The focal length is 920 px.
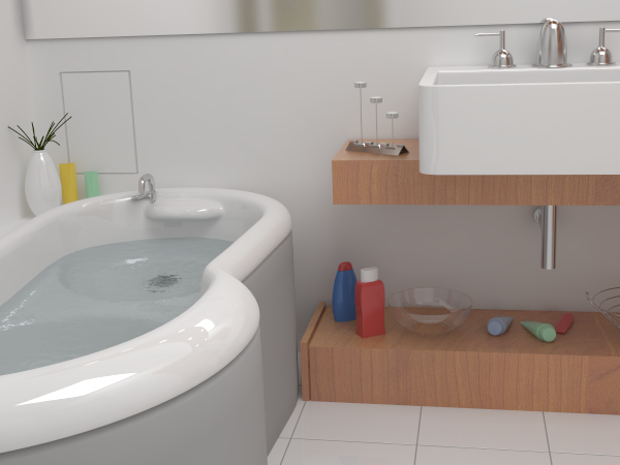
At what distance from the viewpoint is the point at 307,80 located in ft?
9.16

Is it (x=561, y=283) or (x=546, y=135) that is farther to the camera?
(x=561, y=283)

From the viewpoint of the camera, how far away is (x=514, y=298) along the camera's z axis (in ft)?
9.38

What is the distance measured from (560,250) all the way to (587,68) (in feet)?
1.89

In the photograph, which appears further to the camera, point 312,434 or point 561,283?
point 561,283

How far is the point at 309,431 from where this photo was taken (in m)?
2.49

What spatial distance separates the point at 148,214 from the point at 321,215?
0.54 m

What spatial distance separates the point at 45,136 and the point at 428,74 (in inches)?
48.0

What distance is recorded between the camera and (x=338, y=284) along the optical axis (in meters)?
2.78

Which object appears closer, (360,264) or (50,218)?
(50,218)

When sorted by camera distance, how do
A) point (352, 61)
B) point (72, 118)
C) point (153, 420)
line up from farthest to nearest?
point (72, 118) → point (352, 61) → point (153, 420)

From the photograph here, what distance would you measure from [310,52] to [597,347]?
1192 millimetres

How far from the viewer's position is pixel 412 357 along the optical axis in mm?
2584

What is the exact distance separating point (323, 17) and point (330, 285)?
85cm

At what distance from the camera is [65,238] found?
2.65 m

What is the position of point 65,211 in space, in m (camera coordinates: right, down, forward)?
(-0.72, -0.06, 2.67)

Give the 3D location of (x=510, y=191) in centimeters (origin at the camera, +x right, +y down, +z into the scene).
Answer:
(53, -11, 242)

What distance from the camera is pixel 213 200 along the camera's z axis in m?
2.81

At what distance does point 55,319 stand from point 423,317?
1021 millimetres

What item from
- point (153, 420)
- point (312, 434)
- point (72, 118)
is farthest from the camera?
point (72, 118)

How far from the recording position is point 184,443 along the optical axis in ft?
4.53

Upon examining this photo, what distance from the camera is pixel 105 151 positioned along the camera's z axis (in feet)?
9.72

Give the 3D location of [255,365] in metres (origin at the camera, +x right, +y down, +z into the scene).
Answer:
(-0.09, 0.23, 1.60)
